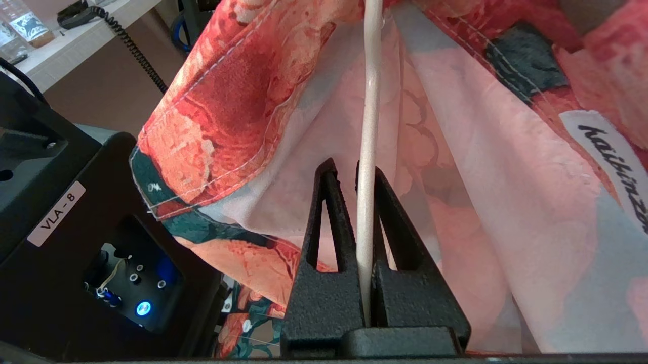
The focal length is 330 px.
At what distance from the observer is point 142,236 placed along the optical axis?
12.27 inches

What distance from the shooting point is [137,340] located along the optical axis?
30.7 centimetres
